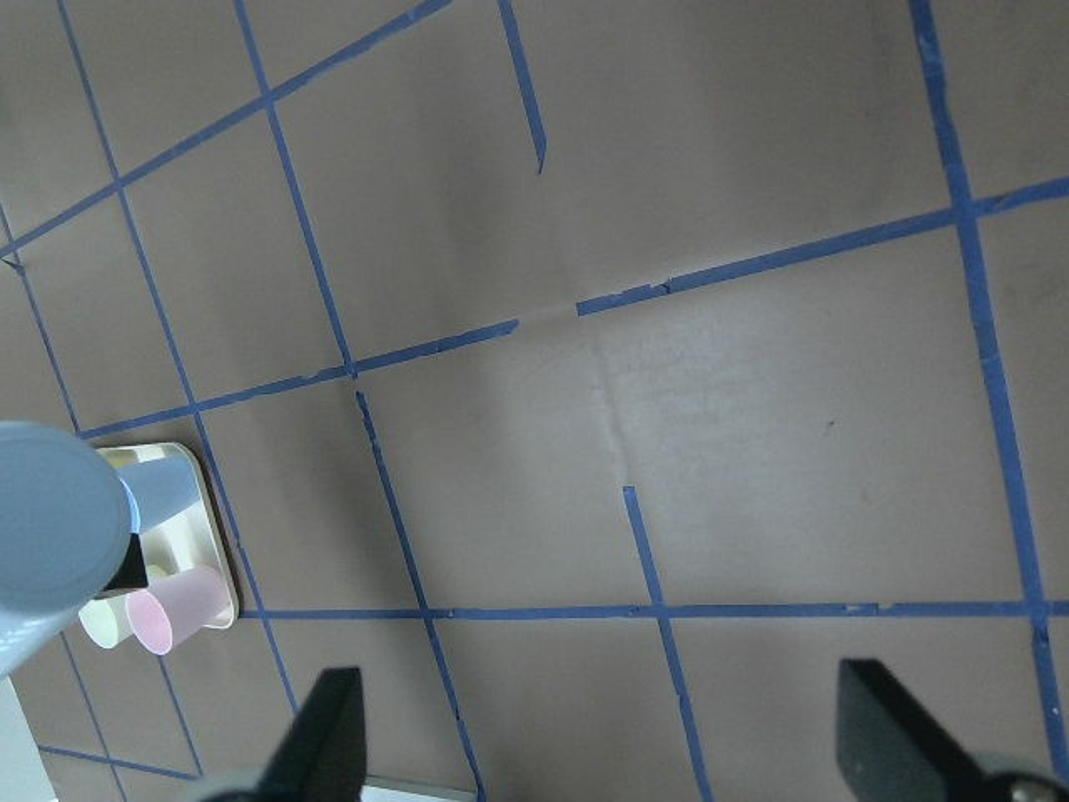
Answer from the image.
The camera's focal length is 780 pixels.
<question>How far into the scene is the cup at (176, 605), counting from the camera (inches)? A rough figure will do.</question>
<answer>32</answer>
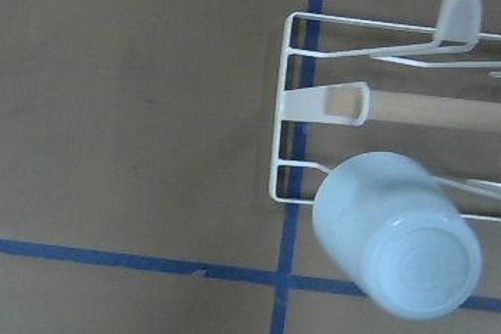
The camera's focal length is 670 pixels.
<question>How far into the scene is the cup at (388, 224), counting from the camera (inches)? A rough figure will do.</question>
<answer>13</answer>
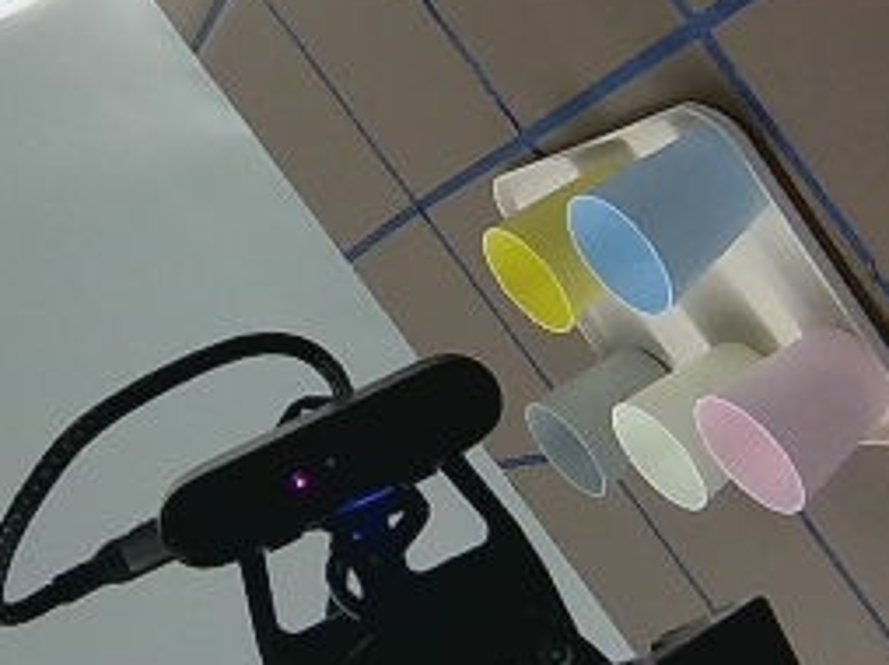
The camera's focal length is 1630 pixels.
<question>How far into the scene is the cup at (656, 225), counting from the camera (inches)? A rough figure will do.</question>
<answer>32</answer>
